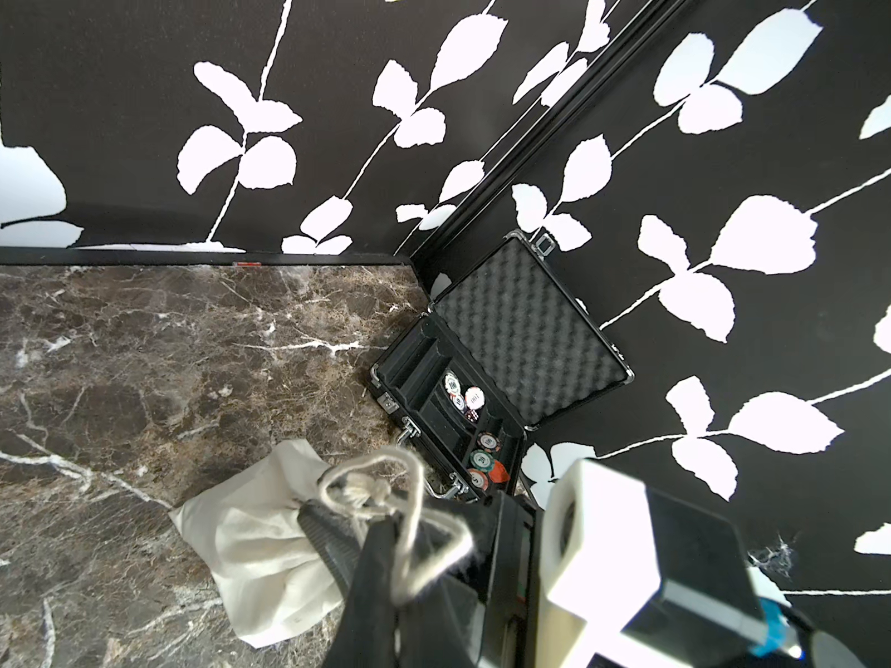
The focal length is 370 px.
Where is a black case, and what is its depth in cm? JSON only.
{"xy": [505, 330], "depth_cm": 67.8}
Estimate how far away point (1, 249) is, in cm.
39.0
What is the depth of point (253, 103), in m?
0.40
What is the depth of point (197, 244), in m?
0.53
